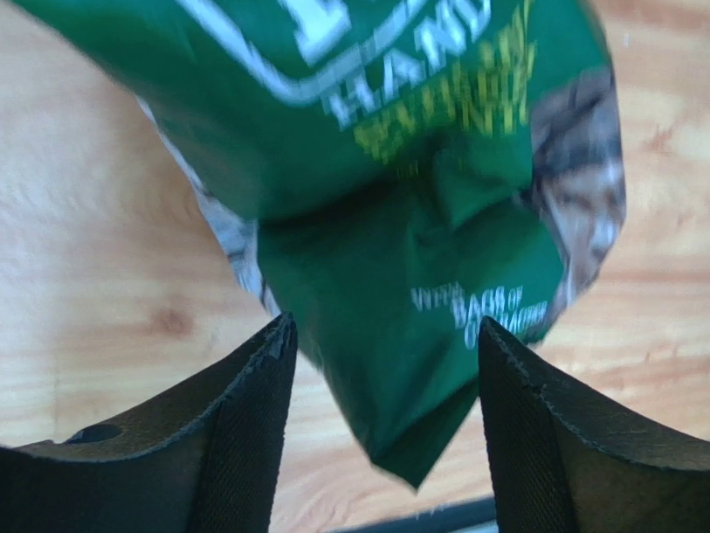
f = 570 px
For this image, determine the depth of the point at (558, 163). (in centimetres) Its depth is about 19.9 cm.
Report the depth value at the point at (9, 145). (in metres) Maybe 0.192 m.
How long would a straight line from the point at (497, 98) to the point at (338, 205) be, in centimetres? roughly 6.1 cm
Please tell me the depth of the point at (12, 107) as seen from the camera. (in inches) Around 7.4 in.
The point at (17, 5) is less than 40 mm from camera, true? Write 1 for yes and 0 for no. 0
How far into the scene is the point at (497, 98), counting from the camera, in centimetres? About 16.0 cm.
